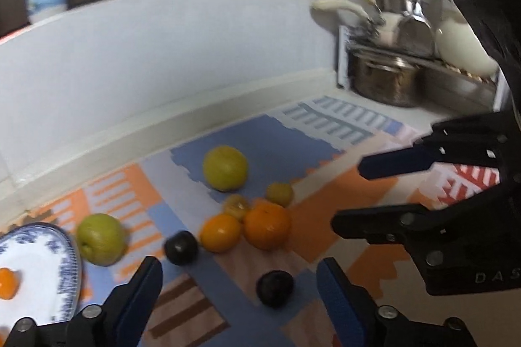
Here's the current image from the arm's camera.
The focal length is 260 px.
Suppose the yellow fruit @ (225, 167) gets carried past the green apple to its far side. Would it go left or right across the image?

Left

To touch the yellow fruit @ (225, 167) and then the green apple, should the gripper travel to the right or left?

Left

If paint floods the photo upward from the bottom, does the green apple stay clear of it longer than the yellow fruit @ (225, 167)?

No

To put the steel pot @ (385, 77) dead centre, is aiming the camera a bit more to the right the correct fix?

Yes

